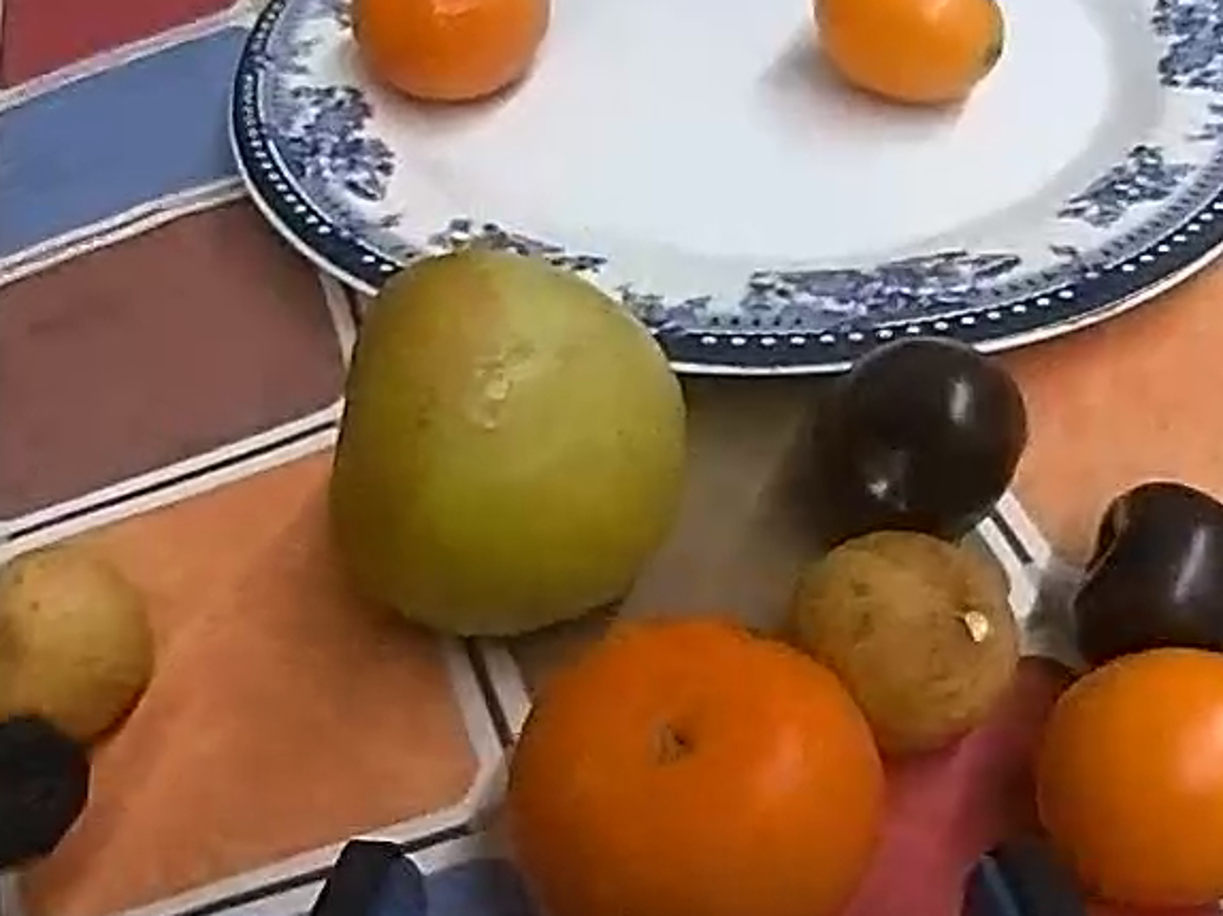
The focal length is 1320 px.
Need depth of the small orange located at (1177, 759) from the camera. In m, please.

I'd say 0.136 metres.

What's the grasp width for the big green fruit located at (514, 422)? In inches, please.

About 1.7 inches, judging by the image.

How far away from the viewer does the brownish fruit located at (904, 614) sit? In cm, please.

15.0 centimetres from the camera.

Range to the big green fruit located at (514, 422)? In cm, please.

It's roughly 15.0 centimetres from the lens.

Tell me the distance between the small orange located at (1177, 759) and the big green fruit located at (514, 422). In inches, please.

Close to 3.3 inches.

